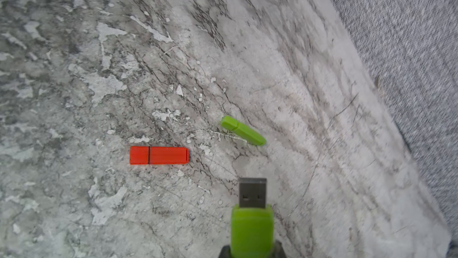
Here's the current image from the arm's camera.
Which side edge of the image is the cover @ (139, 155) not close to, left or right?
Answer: right
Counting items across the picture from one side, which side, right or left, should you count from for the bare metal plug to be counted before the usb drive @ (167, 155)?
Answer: right
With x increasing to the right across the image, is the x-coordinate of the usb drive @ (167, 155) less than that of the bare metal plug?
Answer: yes
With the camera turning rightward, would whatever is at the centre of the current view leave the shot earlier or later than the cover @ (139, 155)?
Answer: later
